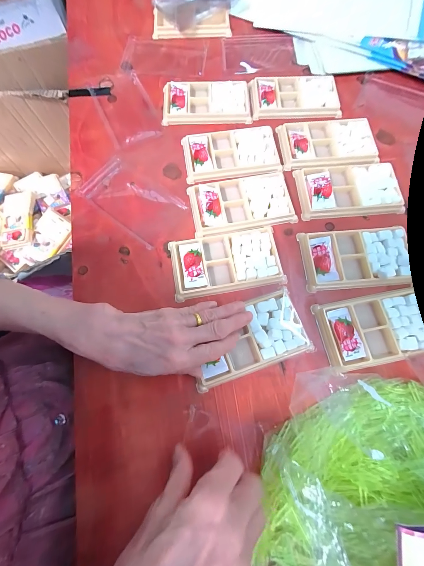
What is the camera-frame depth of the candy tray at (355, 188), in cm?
33.5
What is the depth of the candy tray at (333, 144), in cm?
35.9
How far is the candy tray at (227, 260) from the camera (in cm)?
30.5
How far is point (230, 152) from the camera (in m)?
0.347
